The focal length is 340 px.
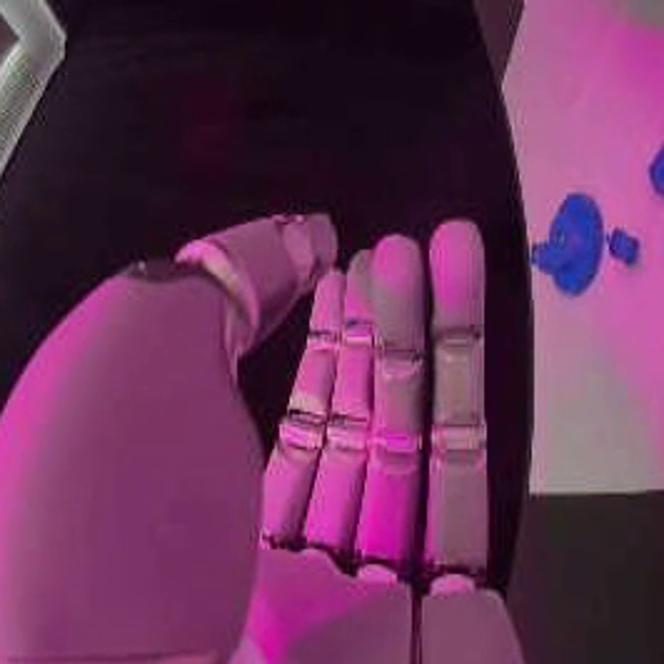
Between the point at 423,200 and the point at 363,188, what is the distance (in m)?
0.135

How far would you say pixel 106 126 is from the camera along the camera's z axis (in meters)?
0.876

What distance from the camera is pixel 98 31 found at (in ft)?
3.405

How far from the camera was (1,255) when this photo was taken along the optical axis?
79.7cm

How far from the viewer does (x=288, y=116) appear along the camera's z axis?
818 millimetres

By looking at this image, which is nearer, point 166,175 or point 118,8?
point 166,175

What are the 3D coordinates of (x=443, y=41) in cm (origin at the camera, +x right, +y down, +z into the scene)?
(36.7, -66.3, 86.4)

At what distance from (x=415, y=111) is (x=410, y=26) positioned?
29.7cm

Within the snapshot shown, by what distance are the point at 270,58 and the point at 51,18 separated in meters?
1.340

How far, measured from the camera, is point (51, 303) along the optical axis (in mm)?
741

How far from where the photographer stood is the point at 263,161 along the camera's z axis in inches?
31.10

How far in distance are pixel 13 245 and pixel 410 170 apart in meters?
1.262

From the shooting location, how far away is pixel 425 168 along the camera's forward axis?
0.761 meters

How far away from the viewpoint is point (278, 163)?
786 mm

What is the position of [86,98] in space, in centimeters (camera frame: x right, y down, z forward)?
(-86.5, -73.8, 92.8)

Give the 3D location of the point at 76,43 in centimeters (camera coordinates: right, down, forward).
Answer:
(-108.6, -112.4, 104.5)

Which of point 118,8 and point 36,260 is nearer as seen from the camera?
point 36,260

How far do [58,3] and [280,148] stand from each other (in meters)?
1.545

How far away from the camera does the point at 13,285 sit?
2.502ft

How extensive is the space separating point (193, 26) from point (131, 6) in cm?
47.9
